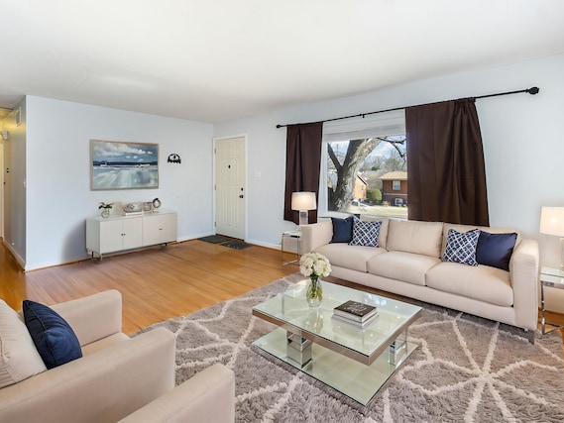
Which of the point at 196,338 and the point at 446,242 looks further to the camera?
the point at 446,242

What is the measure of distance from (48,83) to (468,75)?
191 inches

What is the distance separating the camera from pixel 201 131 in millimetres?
6415

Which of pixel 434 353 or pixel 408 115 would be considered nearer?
pixel 434 353

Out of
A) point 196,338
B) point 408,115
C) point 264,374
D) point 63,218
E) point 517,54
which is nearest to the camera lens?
point 264,374

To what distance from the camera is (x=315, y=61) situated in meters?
3.17

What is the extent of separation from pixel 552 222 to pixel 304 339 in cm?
235

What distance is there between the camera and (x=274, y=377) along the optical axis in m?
2.02

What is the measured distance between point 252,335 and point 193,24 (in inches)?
96.8

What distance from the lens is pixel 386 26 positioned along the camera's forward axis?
8.13ft

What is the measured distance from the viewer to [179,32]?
248cm

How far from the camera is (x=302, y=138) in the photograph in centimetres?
498

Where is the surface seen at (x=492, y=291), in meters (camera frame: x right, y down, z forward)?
(1.72, 0.66, 2.67)

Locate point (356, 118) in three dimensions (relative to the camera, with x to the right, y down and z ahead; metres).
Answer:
(1.03, -1.30, 4.49)

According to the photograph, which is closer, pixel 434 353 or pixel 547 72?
pixel 434 353

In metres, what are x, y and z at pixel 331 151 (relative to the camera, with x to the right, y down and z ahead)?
(0.76, -0.93, 4.92)

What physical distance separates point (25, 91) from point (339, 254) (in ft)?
14.8

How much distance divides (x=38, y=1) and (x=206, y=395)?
2601 millimetres

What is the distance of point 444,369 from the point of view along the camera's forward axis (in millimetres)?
2170

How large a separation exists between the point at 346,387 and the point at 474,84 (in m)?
3.44

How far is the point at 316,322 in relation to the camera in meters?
2.13

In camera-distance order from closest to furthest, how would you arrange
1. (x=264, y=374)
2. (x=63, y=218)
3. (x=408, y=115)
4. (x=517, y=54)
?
(x=264, y=374) → (x=517, y=54) → (x=408, y=115) → (x=63, y=218)

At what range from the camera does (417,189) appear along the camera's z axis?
3.98 metres
